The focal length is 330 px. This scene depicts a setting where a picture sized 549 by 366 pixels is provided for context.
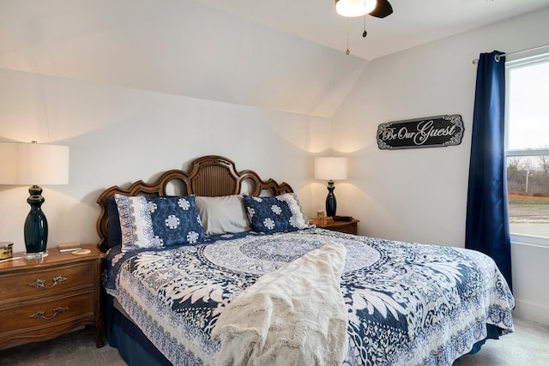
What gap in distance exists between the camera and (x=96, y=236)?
281 cm

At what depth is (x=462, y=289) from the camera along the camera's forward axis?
6.07 feet

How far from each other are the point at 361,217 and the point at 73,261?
314 cm

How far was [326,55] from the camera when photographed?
3.63m

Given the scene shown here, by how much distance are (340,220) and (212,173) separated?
1.64 m

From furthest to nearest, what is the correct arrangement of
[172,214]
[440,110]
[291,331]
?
[440,110], [172,214], [291,331]

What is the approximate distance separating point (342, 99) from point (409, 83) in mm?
919

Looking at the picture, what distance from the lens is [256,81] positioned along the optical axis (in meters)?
3.56

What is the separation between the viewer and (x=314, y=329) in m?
1.13

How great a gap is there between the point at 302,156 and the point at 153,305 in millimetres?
2929

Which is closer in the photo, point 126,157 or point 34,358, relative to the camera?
point 34,358

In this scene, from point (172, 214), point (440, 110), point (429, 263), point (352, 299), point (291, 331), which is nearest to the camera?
point (291, 331)

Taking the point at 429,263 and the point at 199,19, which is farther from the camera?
the point at 199,19

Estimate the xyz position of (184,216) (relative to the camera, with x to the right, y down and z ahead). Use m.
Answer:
(-0.74, 0.27, 2.71)

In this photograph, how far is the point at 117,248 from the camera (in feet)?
8.22

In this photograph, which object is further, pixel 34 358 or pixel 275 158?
pixel 275 158

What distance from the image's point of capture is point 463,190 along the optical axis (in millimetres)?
3277

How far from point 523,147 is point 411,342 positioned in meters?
2.50

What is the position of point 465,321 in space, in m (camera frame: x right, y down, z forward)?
(1.06, 0.77, 1.85)

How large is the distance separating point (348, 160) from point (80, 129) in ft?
9.97

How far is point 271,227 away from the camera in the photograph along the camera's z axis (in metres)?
3.11

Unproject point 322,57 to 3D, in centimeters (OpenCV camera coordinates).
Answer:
(53, -137, 364)

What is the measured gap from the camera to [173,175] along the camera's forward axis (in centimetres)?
314
